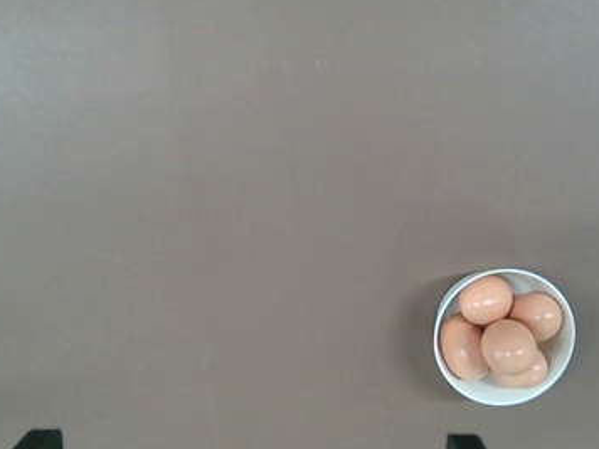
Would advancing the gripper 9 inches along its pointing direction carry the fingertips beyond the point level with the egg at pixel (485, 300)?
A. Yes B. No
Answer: B
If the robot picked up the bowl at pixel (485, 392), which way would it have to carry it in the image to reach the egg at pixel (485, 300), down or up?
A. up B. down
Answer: A
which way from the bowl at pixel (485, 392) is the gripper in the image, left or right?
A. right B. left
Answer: B
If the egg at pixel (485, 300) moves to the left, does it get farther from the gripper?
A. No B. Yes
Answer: A
